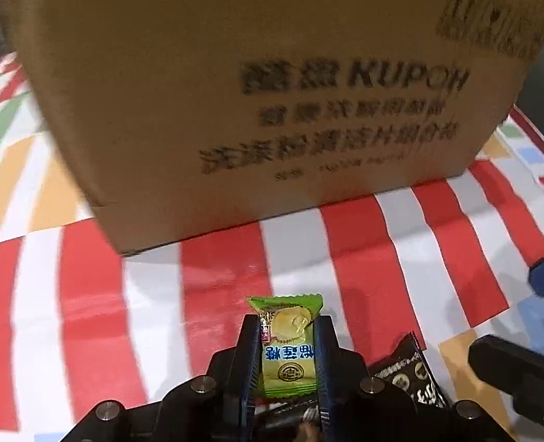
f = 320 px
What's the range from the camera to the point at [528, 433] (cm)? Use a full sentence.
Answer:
From the viewpoint of this photo, the point at [528, 433] is 10.1 cm away.
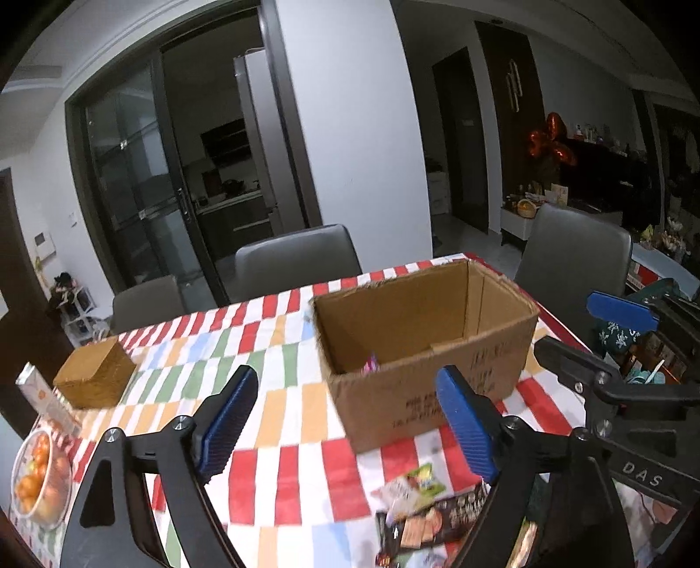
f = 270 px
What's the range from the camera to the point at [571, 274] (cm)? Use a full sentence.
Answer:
From the viewpoint of this photo, the point at [571, 274] is 59.0 cm away.
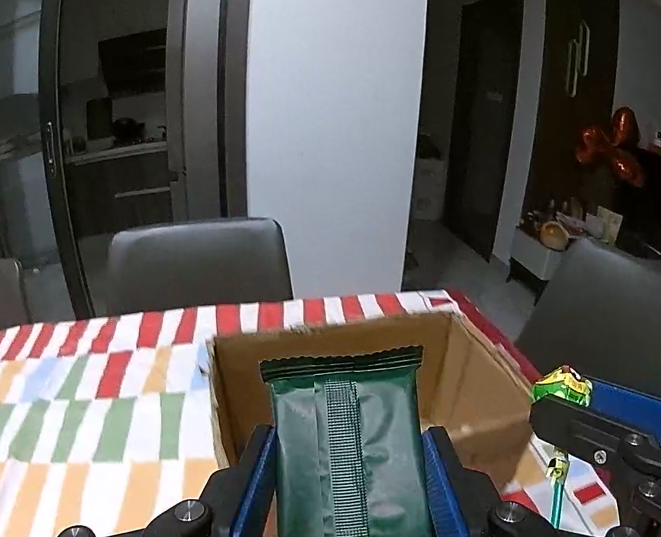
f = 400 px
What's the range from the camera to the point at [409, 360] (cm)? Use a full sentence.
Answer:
From the viewpoint of this photo, the point at [409, 360] is 12.4 cm away.
